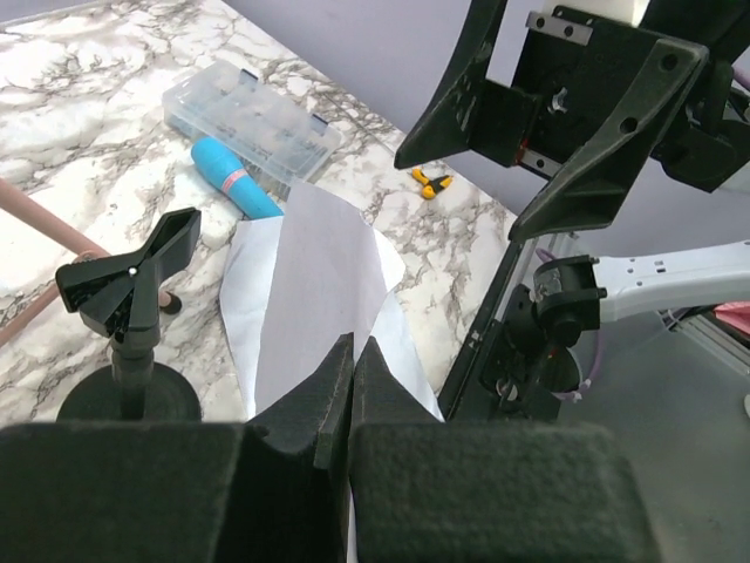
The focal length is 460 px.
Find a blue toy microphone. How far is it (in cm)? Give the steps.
Position in the image: (217, 163)
Edges: (195, 142), (269, 216)
Apparent span = sqrt((269 - 195)^2 + (216 - 142)^2) = 105 px
Real span ≈ 12.9 cm
Distance = focal length * real span / apparent span = 460 * 12.9 / 105 = 56.5 cm
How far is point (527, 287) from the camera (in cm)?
69.4
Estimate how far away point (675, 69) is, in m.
0.224
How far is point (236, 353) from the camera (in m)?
0.461
